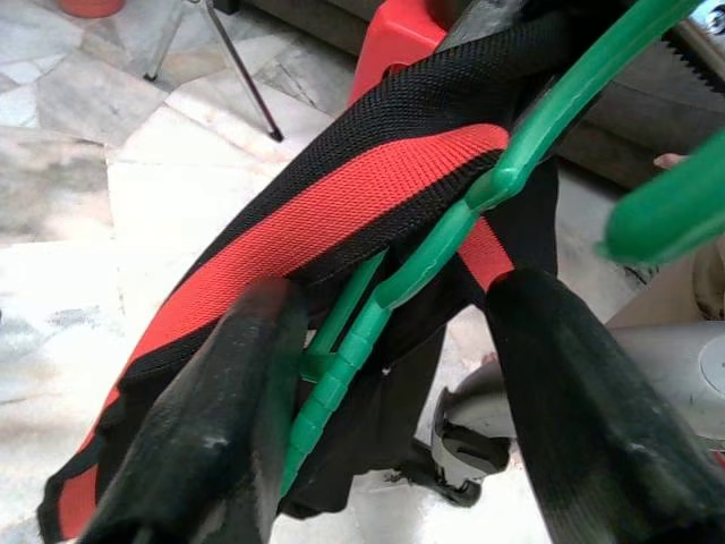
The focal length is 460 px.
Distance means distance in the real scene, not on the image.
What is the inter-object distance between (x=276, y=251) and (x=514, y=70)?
0.211 feet

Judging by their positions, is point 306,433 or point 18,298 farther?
point 18,298

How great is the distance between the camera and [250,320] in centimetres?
7.6

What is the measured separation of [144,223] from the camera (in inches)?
38.91

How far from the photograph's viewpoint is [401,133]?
0.10m

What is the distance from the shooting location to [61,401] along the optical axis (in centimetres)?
80.2

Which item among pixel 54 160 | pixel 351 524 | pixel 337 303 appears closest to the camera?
pixel 337 303

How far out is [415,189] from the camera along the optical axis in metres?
0.09

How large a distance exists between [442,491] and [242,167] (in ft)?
2.73

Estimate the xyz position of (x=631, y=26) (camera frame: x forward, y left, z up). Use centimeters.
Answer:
(7.0, -4.1, 3.8)

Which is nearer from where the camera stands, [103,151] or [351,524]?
[351,524]

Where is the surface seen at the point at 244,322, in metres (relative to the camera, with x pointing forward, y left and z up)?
(0.074, 0.020, -0.008)

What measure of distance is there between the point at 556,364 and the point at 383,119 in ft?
0.19

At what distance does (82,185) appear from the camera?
1007 mm

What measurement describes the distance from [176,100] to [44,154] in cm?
33.1

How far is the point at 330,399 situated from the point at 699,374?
33.0 cm

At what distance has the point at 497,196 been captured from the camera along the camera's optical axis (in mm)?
78

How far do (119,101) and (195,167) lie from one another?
285 millimetres

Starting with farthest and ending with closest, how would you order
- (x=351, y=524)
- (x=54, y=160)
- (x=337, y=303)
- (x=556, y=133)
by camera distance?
1. (x=54, y=160)
2. (x=351, y=524)
3. (x=337, y=303)
4. (x=556, y=133)

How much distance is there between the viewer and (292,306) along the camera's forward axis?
0.291ft

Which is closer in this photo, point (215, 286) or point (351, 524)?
point (215, 286)

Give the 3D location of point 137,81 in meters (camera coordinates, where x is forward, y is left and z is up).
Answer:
(1.185, 0.598, 0.504)

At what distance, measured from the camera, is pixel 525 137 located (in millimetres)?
75
